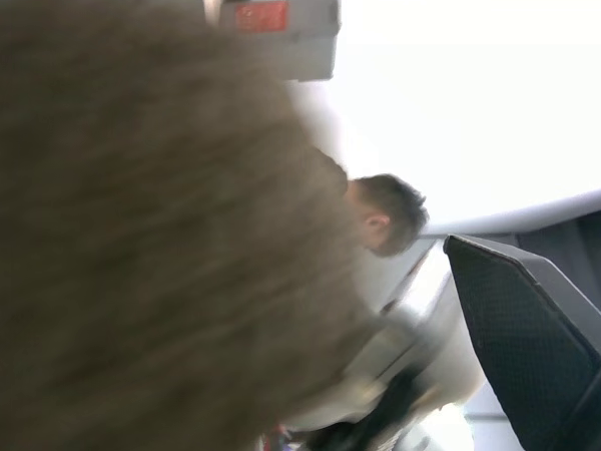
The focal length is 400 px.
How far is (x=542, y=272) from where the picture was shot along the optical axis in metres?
0.073

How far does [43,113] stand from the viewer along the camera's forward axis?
0.213ft

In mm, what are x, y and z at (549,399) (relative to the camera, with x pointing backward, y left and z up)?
(-64, -41, -29)

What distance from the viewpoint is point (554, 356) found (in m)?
0.064

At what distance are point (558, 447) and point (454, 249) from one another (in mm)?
47

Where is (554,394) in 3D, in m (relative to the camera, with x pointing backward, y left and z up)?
(-0.064, -0.042, -0.028)

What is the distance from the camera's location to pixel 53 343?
0.184 ft

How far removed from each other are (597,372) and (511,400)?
1.9 centimetres

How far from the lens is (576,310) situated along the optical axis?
0.065 meters

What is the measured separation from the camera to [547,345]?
0.066 meters

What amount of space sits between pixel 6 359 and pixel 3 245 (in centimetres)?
1.5

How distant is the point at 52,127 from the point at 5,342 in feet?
0.114

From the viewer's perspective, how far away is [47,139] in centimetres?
6.5

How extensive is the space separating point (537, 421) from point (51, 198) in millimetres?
91

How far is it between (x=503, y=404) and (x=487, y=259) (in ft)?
0.094

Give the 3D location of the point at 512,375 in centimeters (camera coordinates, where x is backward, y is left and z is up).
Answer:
(-7.3, -4.0, -2.8)

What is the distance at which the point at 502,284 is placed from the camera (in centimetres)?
7.8

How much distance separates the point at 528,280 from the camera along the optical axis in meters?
0.071
